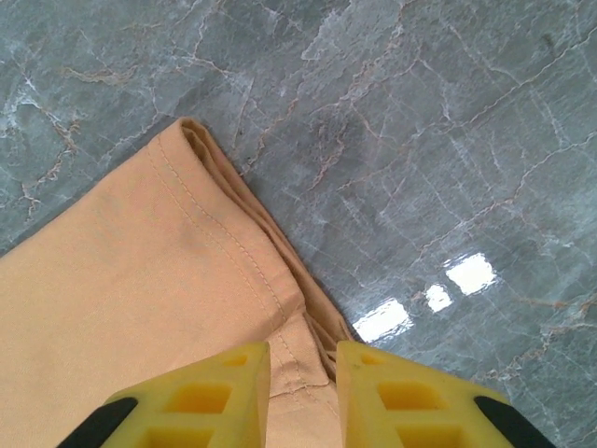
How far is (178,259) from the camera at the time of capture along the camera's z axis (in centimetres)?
14.9

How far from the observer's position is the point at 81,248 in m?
0.152

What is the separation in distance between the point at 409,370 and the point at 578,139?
121mm

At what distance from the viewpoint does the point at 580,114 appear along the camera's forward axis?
13.5 centimetres

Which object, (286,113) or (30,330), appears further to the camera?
(30,330)

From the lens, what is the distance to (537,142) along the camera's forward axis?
0.138 metres

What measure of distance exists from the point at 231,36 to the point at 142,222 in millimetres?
81

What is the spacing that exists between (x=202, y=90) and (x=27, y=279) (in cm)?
11.3

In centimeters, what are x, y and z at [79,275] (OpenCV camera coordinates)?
(-9.5, 2.3, 15.5)

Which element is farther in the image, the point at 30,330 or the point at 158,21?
the point at 30,330

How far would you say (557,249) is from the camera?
0.146 meters

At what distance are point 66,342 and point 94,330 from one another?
0.051ft

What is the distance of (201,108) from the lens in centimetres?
14.2

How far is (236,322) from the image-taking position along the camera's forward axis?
151mm

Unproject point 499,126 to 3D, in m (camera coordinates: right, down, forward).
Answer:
(0.075, -0.036, 0.138)

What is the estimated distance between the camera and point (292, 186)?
147 mm

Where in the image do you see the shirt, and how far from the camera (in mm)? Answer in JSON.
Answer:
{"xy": [121, 308], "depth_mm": 156}
